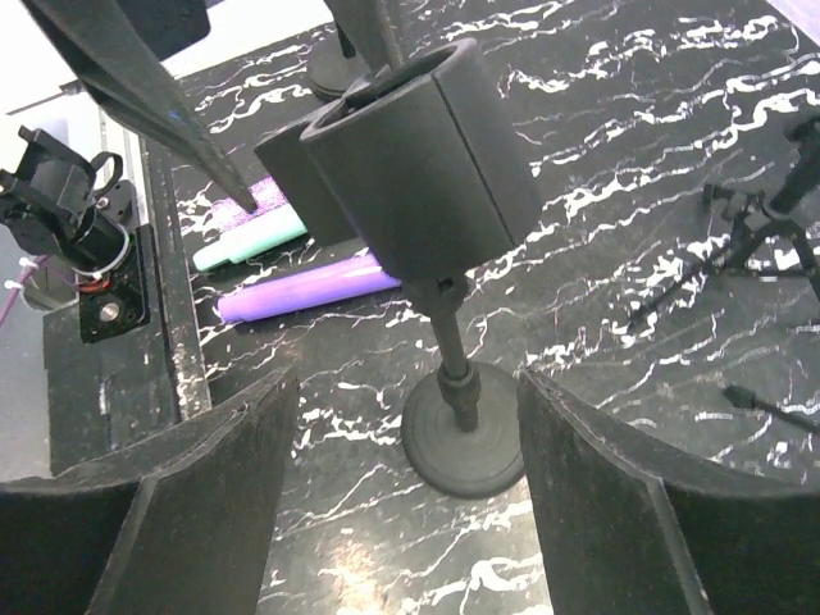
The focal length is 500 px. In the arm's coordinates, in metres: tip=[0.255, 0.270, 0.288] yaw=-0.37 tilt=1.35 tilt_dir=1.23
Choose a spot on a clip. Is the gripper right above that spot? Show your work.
Clip: at (415, 154)
Spot straight below the gripper: (456, 500)
Offset right in the picture ≈ 0.012 m, ignoring height (the point only appears left of the landing spot because of the viewpoint)
Offset up in the picture ≈ 0.020 m
Picture right, in the arm's axes = (cos(yaw), sin(yaw)) = (cos(-0.37), sin(-0.37)) = (0.932, -0.362)
Picture up, in the arm's axes = (-sin(yaw), cos(yaw)) = (0.362, 0.932)
Move = offset right × picture right + offset up × picture up = 0.012 × (0.932, -0.362) + 0.020 × (0.362, 0.932) = (0.018, 0.014) m
Target = tip + move = (0.255, 0.270) + (0.018, 0.014) = (0.273, 0.284) m
Length of the move = √(0.018² + 0.014²) = 0.023 m
Lined up (within 0.02 m)? 0.023 ≥ 0.02, so no
